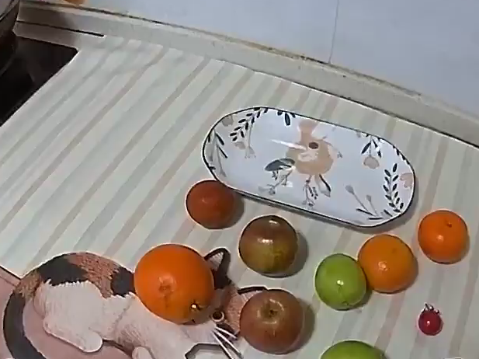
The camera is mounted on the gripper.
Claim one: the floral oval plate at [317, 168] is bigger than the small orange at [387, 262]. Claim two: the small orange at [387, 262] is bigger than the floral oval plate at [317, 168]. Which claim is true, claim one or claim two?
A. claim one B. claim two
A.

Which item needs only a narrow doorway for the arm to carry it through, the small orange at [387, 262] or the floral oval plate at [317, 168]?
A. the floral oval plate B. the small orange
B.

